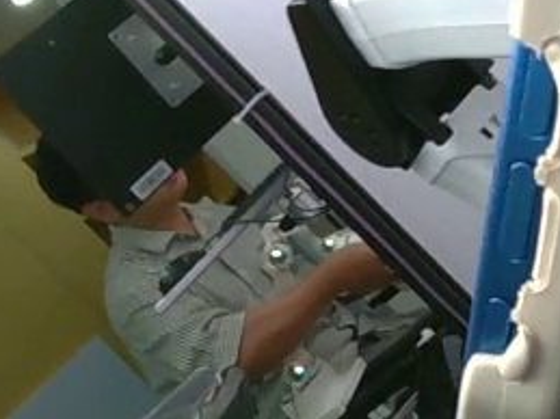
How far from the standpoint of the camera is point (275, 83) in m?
0.856

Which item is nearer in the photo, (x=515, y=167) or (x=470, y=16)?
(x=515, y=167)

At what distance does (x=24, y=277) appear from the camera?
149.78 inches

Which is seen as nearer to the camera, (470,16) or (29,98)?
(470,16)

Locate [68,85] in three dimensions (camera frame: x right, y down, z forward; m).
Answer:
(-0.236, -0.142, 0.982)

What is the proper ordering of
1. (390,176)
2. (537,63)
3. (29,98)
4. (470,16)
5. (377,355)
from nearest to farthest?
(537,63)
(470,16)
(390,176)
(29,98)
(377,355)

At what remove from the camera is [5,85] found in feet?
3.171

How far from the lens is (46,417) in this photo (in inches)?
141.89

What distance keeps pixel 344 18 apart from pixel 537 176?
37.9cm

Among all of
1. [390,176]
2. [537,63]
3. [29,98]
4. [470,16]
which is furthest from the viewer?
[29,98]

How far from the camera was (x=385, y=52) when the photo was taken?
448 millimetres

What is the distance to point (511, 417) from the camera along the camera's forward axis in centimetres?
9.5

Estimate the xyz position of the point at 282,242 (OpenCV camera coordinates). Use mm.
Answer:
(6, 44, 1199)

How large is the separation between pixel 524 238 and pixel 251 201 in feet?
3.355

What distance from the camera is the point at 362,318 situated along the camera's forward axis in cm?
171.3

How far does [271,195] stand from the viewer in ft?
3.578

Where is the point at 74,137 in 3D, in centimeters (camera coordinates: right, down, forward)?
(-23.0, -8.5, 99.3)

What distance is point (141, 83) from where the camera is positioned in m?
1.000

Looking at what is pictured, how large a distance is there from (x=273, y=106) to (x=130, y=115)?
0.219 meters

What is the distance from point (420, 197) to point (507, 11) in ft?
1.611

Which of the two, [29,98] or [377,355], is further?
[377,355]

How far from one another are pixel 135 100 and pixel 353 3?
0.606 m

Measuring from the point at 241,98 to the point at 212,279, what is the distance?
1.325ft
